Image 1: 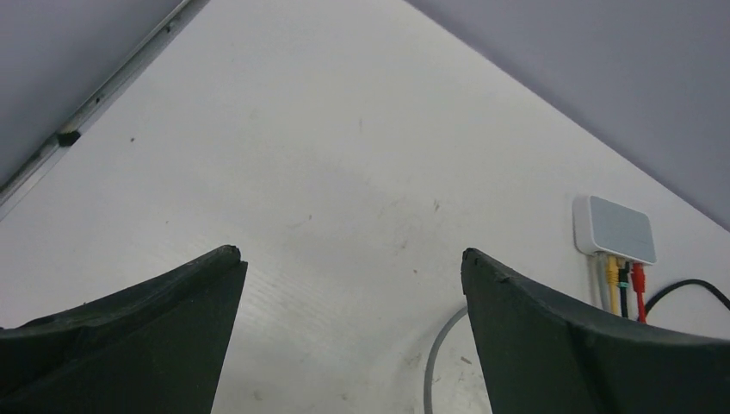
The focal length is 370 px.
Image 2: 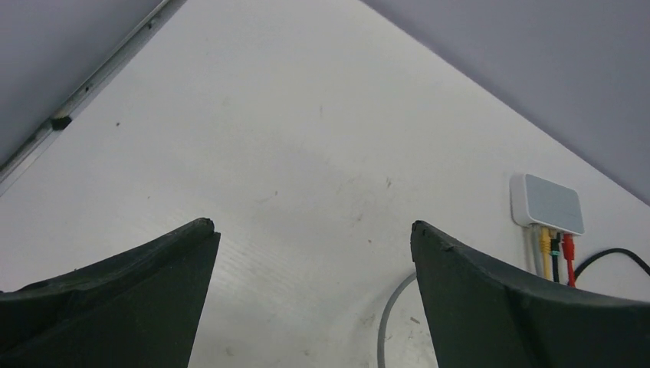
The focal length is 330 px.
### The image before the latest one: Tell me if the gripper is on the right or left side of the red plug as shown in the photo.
left

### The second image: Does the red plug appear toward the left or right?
right

